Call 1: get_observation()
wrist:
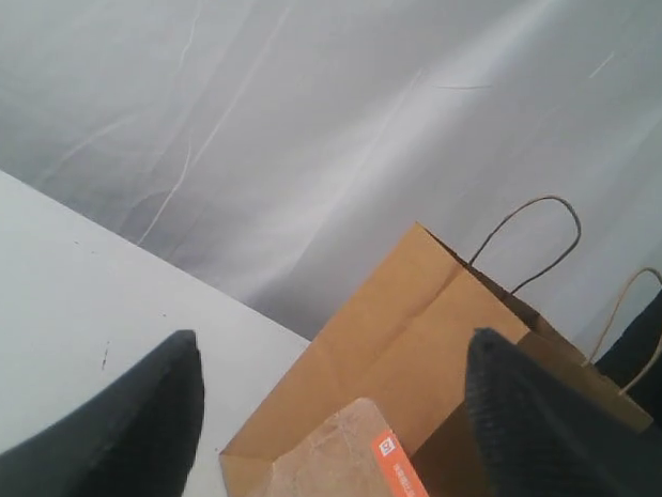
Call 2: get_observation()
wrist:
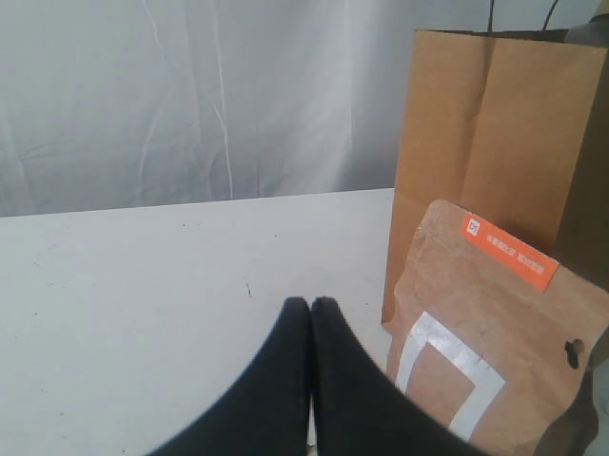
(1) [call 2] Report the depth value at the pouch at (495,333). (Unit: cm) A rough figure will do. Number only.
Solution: 25
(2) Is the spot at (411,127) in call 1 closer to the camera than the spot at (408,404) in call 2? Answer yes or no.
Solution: No
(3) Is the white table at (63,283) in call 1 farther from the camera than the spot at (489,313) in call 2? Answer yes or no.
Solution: Yes
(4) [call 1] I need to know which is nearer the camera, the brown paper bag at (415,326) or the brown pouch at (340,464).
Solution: brown pouch
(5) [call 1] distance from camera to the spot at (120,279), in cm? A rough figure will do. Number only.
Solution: 62
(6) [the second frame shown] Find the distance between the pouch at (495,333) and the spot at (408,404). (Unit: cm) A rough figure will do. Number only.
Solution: 20
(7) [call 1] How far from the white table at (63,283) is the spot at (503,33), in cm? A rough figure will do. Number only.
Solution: 68
